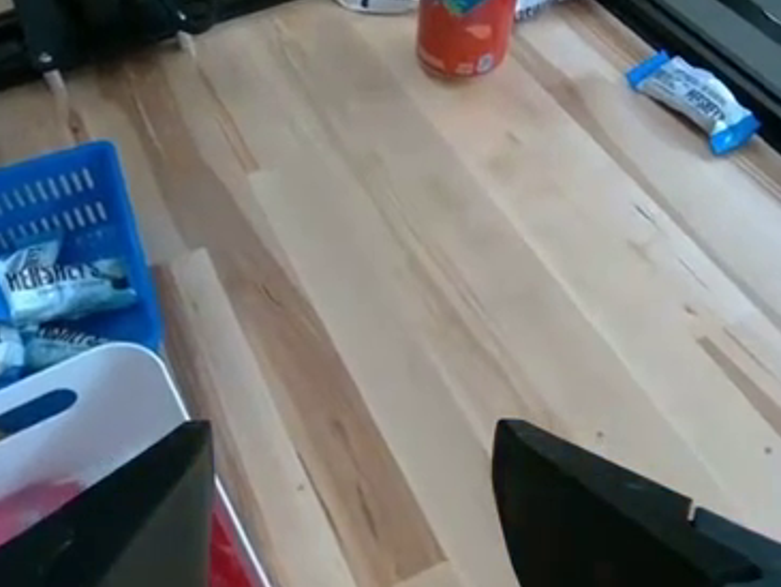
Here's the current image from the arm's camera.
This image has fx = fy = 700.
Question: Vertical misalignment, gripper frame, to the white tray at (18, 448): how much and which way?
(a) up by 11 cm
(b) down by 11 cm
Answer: b

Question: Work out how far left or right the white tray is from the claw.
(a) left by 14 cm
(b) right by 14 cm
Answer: a

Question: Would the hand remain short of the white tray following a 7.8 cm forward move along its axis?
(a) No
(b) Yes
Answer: b

